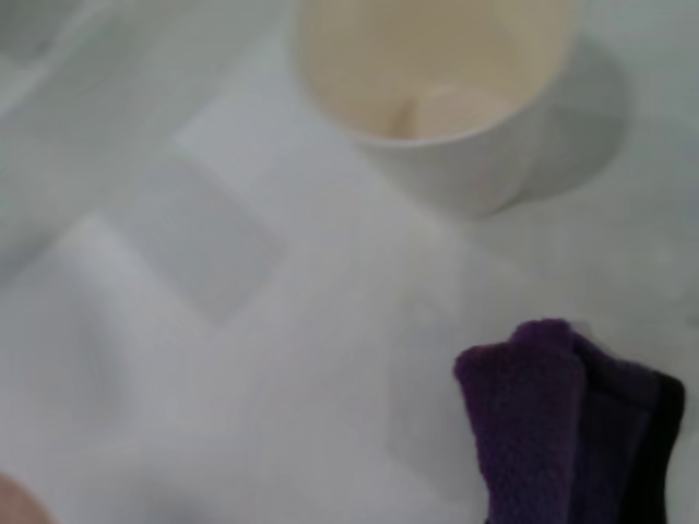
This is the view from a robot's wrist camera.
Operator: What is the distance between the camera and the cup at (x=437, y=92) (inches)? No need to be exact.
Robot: 11 in
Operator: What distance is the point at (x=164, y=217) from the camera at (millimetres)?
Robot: 309 mm
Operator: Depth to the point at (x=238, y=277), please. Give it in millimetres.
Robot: 287 mm
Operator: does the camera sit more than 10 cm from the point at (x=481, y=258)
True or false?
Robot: true
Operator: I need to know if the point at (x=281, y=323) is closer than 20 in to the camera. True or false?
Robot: true
